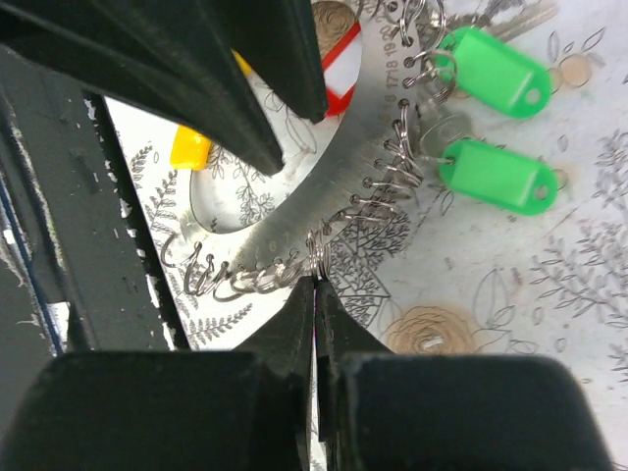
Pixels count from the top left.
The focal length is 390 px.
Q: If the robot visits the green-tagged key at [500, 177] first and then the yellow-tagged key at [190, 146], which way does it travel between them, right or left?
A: Left
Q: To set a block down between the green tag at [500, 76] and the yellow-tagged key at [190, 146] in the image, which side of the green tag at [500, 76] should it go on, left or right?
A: Left
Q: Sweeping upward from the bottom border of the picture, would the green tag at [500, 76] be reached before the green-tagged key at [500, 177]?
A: No
